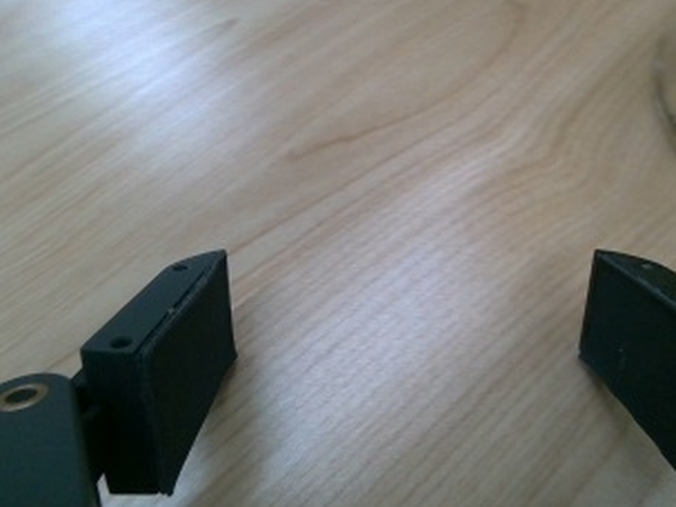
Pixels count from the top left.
Is pixel (x=672, y=374) further back in the scene than pixel (x=499, y=343)?
[a] No [b] Yes
a
Distance from camera: which is greater, pixel (x=532, y=121) or pixel (x=561, y=439)?
[a] pixel (x=532, y=121) [b] pixel (x=561, y=439)
a
quick check: pixel (x=83, y=114) or pixel (x=628, y=310) closer to cam?
[a] pixel (x=628, y=310) [b] pixel (x=83, y=114)
a
What is the distance between the camera and pixel (x=672, y=187)?
[a] 0.119 m [b] 0.171 m
a
